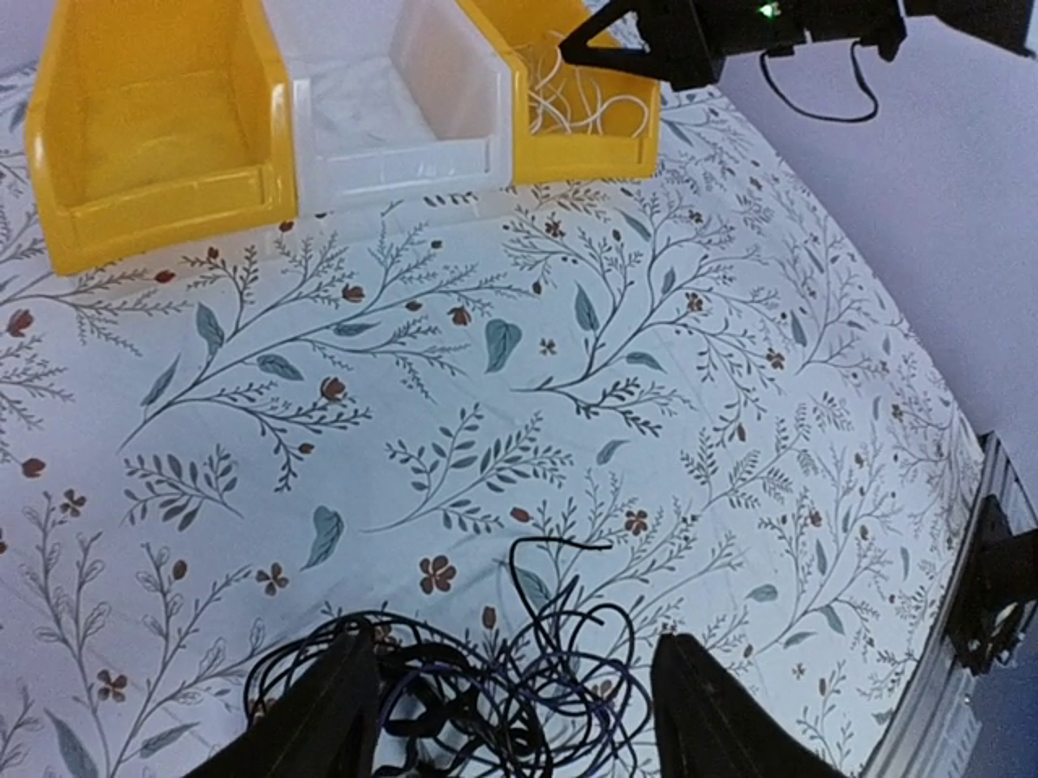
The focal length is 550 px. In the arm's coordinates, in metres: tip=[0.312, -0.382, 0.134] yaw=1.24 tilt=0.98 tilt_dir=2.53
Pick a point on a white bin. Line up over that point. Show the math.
White bin: pixel (401, 88)
Going straight down, the gripper lands at: (407, 651)
Error right in the picture ≈ -0.034 m
Error up in the picture ≈ 0.342 m
Picture right, in the arm's axes = (cos(yaw), sin(yaw)) = (cos(1.24), sin(1.24)) = (0.325, 0.946)
Picture up, in the arm's axes = (-sin(yaw), cos(yaw)) = (-0.946, 0.325)
Move = error right · picture right + error up · picture up = -0.034 · (0.325, 0.946) + 0.342 · (-0.946, 0.325) = (-0.335, 0.079) m
Goal = tip + move = (0.312, -0.382) + (-0.335, 0.079) = (-0.023, -0.303) m
Length of the move = √((-0.335)² + 0.079²) = 0.344 m
Lined up before the move (within 0.02 m)? 0.344 ≥ 0.02, so no
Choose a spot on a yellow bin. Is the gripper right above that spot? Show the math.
Yellow bin: pixel (159, 120)
Going straight down, the gripper lands at: (407, 651)
Error right in the picture ≈ -0.178 m
Error up in the picture ≈ 0.263 m
Picture right, in the arm's axes = (cos(yaw), sin(yaw)) = (cos(1.24), sin(1.24)) = (0.325, 0.946)
Picture up, in the arm's axes = (-sin(yaw), cos(yaw)) = (-0.946, 0.325)
Move = error right · picture right + error up · picture up = -0.178 · (0.325, 0.946) + 0.263 · (-0.946, 0.325) = (-0.307, -0.083) m
Goal = tip + move = (0.312, -0.382) + (-0.307, -0.083) = (0.005, -0.465) m
Length of the move = √((-0.307)² + (-0.083)²) = 0.318 m
Lined up (within 0.02 m)? 0.318 ≥ 0.02, so no
